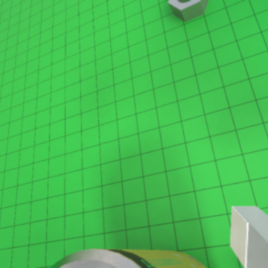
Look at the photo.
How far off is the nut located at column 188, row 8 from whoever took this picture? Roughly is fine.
about 27 cm
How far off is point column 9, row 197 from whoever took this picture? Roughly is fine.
about 30 cm
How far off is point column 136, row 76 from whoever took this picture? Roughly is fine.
about 28 cm
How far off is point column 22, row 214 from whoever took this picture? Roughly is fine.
about 28 cm
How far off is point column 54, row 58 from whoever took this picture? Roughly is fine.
about 35 cm
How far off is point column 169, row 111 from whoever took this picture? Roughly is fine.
about 25 cm
